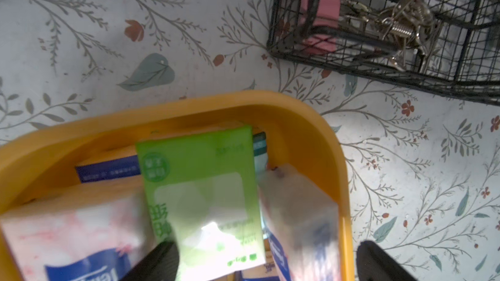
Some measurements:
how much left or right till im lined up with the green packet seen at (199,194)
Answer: 0.028 m to the left, more or less.
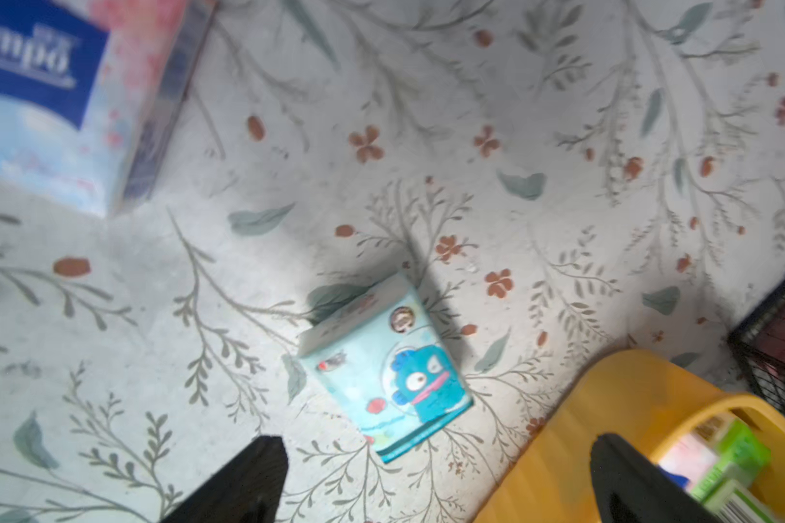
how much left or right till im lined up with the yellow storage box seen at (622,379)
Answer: 0.108 m to the right, more or less.
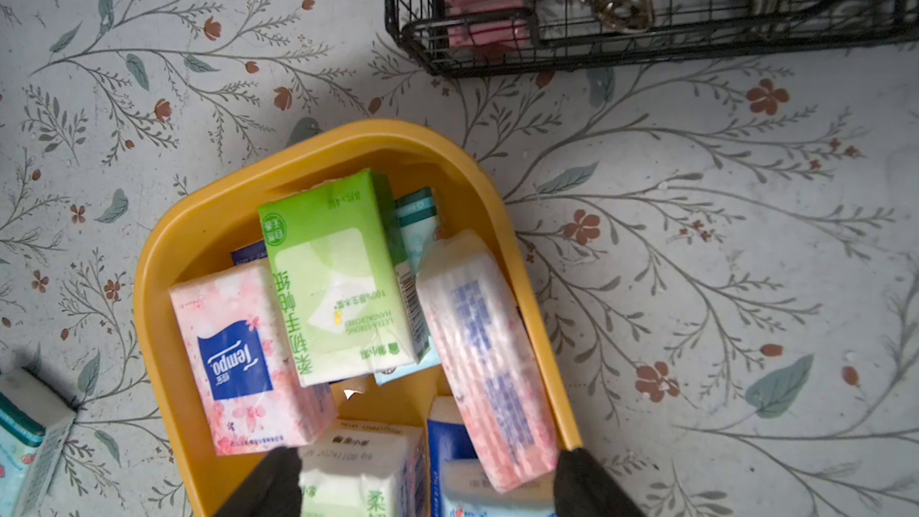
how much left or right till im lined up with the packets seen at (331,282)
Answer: 0.042 m to the left, more or less.
